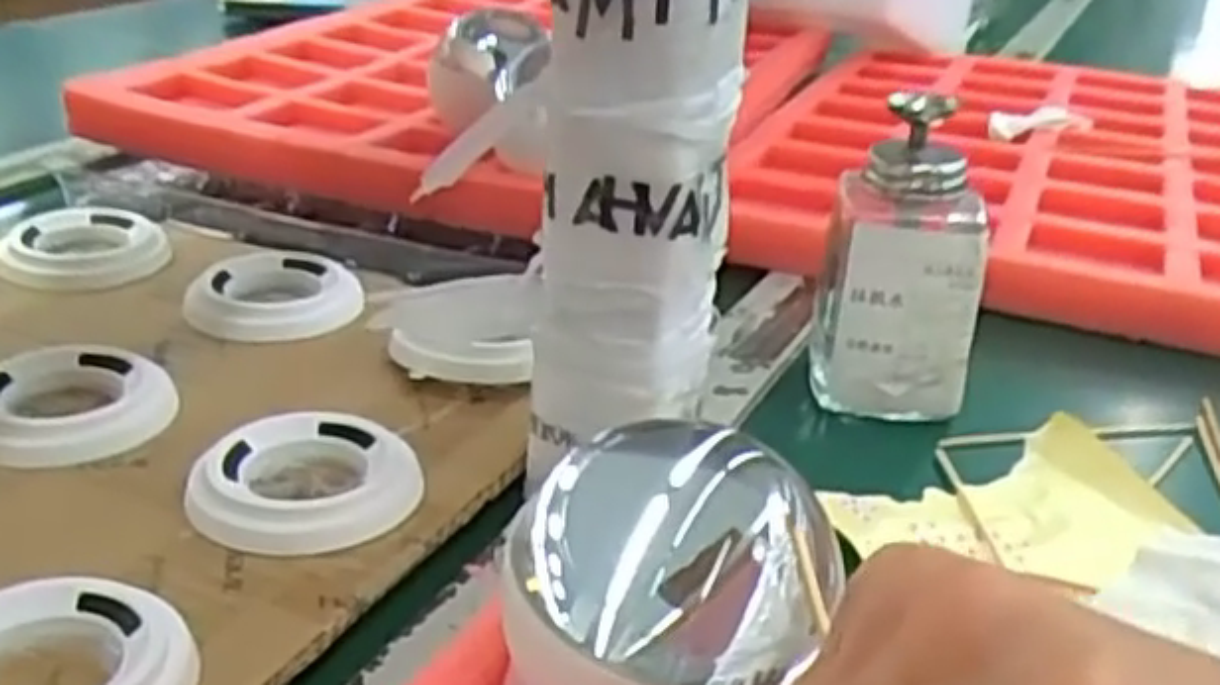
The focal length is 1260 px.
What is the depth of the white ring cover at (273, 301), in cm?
53.1
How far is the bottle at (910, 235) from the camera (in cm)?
48.9
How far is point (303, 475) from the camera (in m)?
0.394
